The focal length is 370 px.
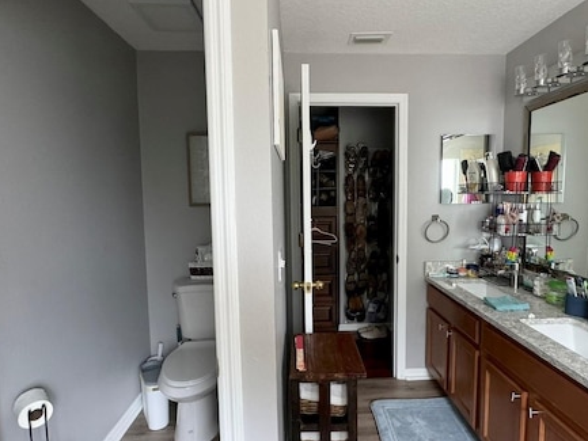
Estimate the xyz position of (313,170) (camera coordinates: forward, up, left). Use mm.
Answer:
(3468, 470, -190)

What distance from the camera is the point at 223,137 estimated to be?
3.34 ft

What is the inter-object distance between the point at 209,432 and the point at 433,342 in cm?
155

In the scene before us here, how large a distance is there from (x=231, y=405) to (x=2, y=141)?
1.27 m

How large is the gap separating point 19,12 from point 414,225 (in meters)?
2.41

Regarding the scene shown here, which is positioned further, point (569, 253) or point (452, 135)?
point (452, 135)

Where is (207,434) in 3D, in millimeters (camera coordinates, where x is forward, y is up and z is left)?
(2116, -1224, 488)

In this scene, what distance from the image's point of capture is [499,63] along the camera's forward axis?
255cm

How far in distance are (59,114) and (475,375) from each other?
7.91ft

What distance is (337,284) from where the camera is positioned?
3.67 m

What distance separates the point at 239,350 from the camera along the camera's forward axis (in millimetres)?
1071

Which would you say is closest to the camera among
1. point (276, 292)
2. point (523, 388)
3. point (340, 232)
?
point (276, 292)

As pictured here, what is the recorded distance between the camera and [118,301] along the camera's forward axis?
219 cm

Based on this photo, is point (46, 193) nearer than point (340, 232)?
Yes

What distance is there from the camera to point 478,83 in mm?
2566

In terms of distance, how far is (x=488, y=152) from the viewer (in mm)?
2562

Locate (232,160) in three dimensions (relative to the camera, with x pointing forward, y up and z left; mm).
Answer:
(1027, 164, 164)

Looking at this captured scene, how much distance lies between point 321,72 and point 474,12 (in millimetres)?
988

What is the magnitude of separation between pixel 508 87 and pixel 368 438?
2.49m

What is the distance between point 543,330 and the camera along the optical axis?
166 centimetres

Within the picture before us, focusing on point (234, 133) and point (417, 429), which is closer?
point (234, 133)

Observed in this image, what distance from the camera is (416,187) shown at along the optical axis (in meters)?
2.63

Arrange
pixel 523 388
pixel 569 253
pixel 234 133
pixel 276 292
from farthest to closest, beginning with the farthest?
pixel 569 253
pixel 523 388
pixel 276 292
pixel 234 133
